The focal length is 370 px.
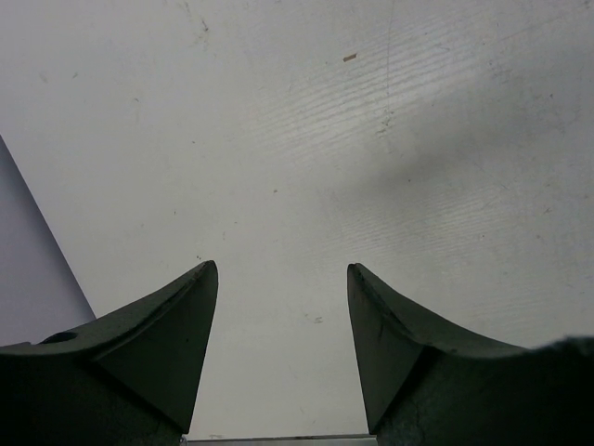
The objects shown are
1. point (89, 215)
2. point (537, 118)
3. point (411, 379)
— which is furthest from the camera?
point (89, 215)

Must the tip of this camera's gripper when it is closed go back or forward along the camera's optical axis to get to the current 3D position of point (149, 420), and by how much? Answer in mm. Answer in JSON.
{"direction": "back", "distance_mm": 66}

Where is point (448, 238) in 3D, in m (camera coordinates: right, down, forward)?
(0.123, 0.009, 0.290)

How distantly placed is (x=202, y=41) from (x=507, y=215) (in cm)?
28.0

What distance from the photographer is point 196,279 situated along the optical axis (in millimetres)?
120

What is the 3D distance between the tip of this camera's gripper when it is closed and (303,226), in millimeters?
179

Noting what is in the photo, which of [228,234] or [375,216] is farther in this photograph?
[228,234]

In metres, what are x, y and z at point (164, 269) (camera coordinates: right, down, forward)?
(-0.141, 0.046, 0.395)

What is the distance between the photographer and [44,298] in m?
0.43

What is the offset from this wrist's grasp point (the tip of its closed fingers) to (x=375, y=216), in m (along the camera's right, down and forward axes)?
(0.072, -0.026, 0.154)

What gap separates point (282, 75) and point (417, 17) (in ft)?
0.35

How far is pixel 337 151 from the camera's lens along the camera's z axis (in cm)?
29.7

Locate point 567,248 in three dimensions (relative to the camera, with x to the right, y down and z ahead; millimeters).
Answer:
(200, 16, 265)

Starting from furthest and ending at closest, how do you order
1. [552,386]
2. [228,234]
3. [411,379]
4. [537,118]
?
[228,234] → [537,118] → [411,379] → [552,386]

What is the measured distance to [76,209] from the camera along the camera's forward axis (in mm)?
408

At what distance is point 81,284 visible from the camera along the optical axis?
0.44m

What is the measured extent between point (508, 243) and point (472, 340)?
0.792ft

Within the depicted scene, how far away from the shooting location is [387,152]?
28.5 cm

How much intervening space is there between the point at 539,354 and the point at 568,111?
0.27 metres

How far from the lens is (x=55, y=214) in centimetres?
42.1

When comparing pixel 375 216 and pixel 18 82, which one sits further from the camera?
pixel 18 82

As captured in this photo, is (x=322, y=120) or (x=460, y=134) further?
(x=322, y=120)

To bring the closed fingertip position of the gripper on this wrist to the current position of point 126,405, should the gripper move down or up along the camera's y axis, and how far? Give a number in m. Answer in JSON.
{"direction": "down", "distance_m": 0.018}

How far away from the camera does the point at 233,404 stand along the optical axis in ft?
1.40

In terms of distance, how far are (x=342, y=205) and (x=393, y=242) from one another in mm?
52

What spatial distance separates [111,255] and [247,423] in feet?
0.82

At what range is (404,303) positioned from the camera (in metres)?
0.10
